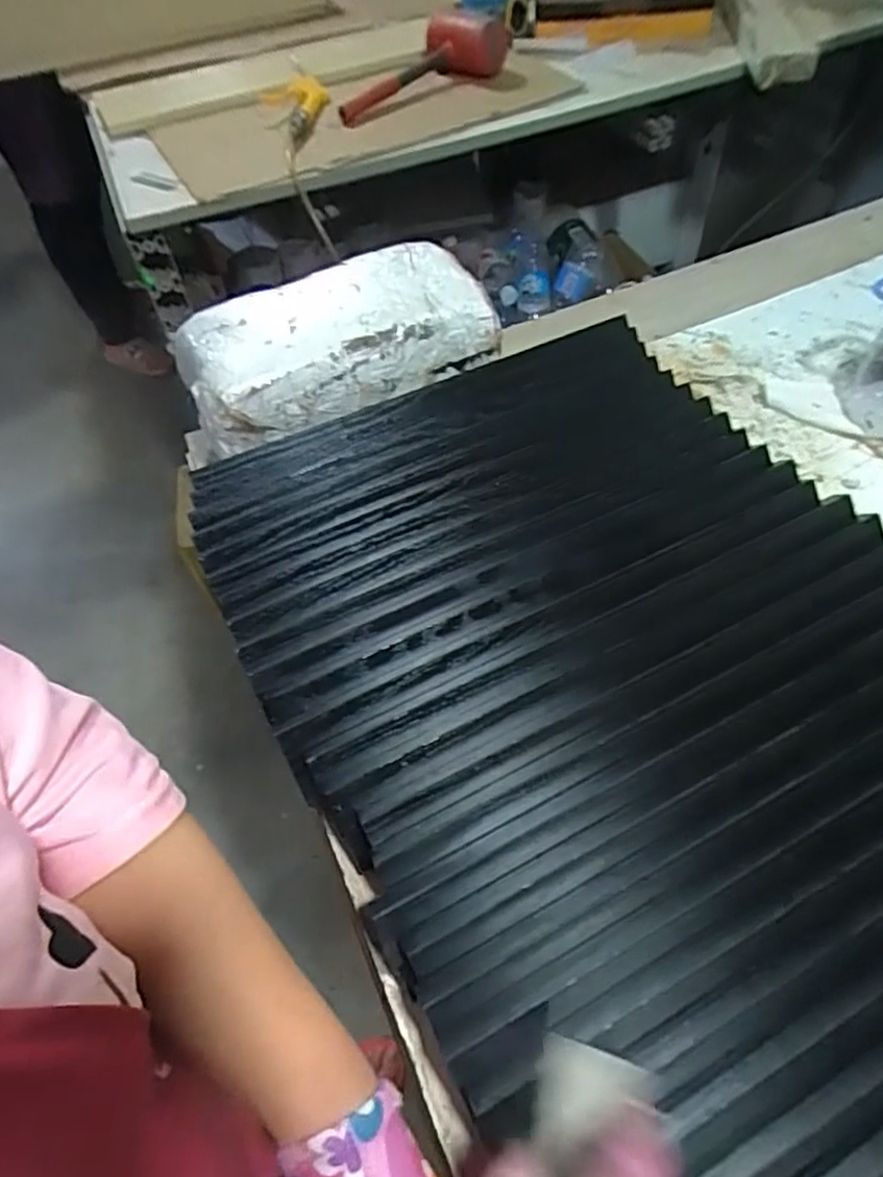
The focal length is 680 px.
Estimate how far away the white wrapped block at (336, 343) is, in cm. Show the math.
Edge pixels: (189, 392), (482, 287)
True span ≈ 25.4 cm
Span in the image = √((482 - 189)² + (392 - 287)²) = 311 px
Depth = focal length · true span / span in the image = 680 · 25.4 / 311 = 55.5 cm
